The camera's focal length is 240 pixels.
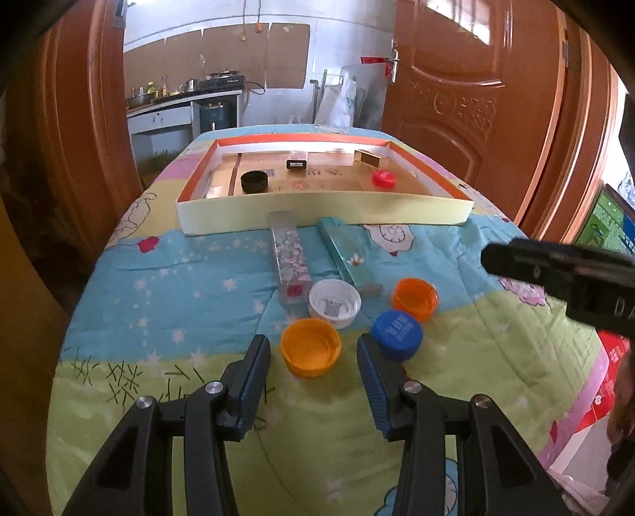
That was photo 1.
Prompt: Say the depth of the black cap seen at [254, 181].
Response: Approximately 23.6 cm

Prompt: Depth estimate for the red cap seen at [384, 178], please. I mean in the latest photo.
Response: Approximately 26.8 cm

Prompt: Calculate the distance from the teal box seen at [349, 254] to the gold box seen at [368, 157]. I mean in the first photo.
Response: Approximately 22.2 cm

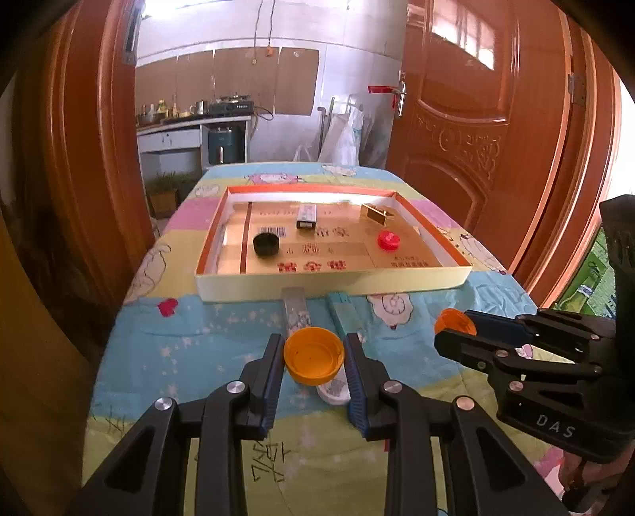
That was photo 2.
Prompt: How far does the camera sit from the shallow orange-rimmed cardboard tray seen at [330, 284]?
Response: Approximately 22.0 cm

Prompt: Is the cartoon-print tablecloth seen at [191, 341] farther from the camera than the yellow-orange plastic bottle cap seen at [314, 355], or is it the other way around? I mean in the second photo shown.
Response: The cartoon-print tablecloth

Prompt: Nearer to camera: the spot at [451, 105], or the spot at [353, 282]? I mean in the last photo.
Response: The spot at [353, 282]

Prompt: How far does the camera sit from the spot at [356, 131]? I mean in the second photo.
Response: Approximately 132.1 cm

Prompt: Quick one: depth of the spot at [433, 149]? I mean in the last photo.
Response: Approximately 75.7 cm

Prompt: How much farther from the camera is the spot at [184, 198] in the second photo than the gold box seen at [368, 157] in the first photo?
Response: 131.0 cm

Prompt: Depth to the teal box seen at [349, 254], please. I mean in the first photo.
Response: Approximately 17.1 cm

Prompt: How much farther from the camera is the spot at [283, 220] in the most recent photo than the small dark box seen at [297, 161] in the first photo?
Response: 6.1 cm

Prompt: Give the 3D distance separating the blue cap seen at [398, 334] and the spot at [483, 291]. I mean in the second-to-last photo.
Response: Approximately 10.6 cm

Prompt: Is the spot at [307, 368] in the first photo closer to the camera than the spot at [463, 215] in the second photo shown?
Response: Yes

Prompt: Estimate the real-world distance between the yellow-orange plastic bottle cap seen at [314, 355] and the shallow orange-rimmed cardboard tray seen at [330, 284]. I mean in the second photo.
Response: Approximately 10.9 cm

